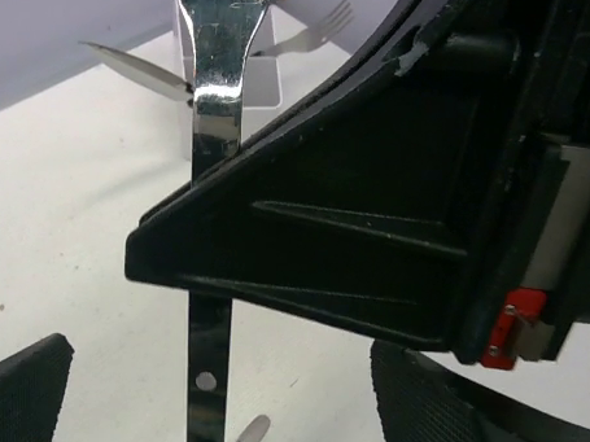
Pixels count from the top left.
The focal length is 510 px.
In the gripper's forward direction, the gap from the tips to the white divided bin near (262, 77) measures 41.5 centimeters.
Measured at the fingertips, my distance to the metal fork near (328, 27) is 41.4 centimeters.
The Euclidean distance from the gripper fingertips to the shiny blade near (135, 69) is 34.6 centimeters.
